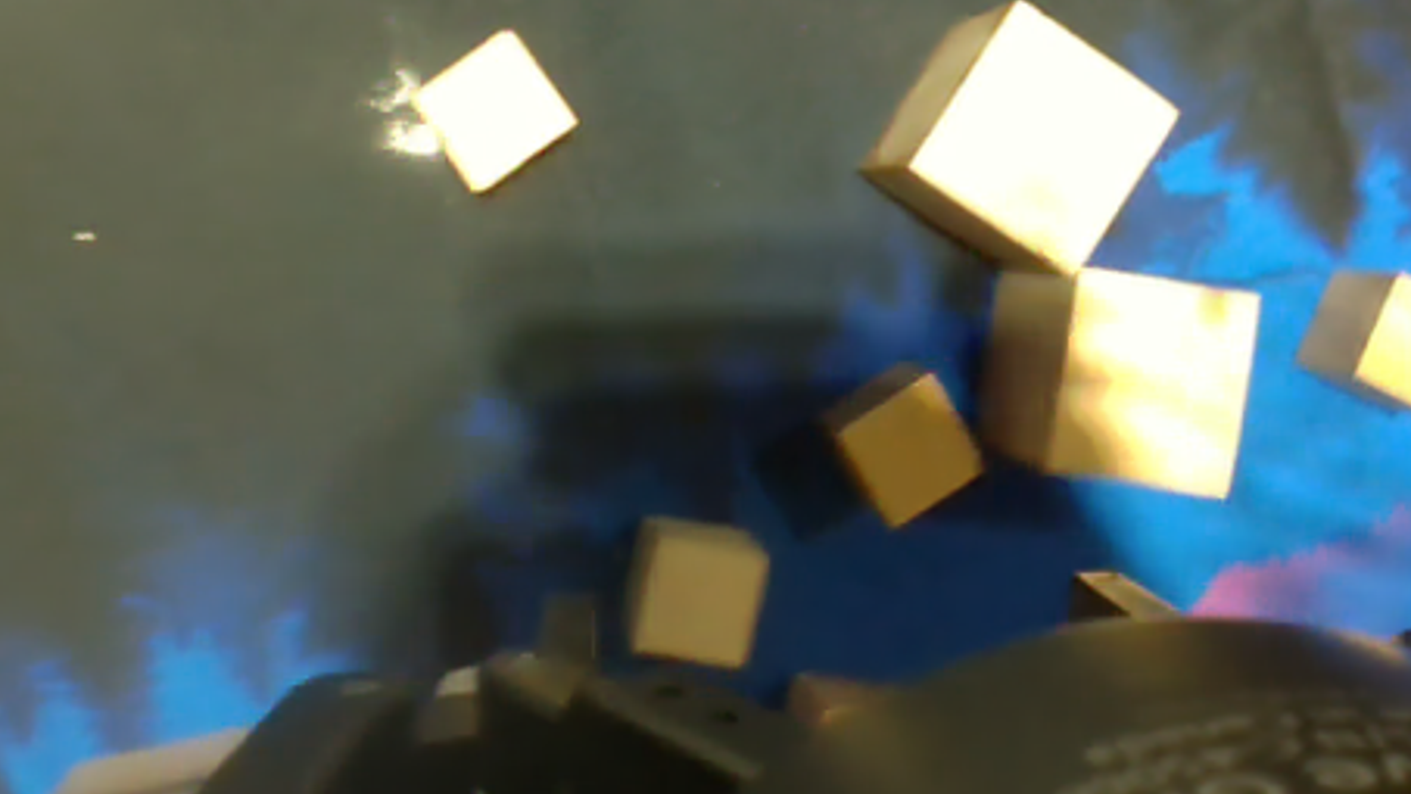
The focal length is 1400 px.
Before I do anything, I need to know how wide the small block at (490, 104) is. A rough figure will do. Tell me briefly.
The width across the small block at (490, 104) works out to 3 cm.
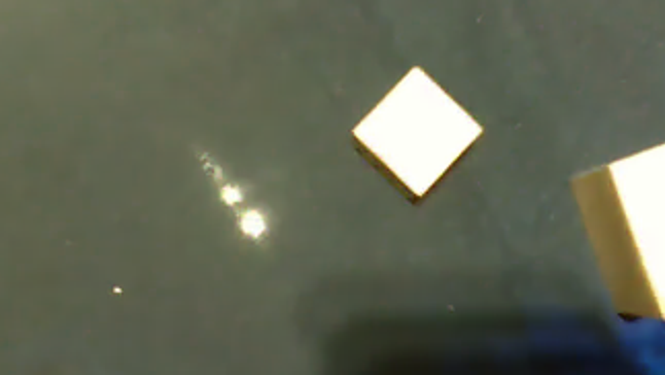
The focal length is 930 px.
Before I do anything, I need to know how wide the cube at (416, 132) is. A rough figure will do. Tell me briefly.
The width across the cube at (416, 132) works out to 3 cm.
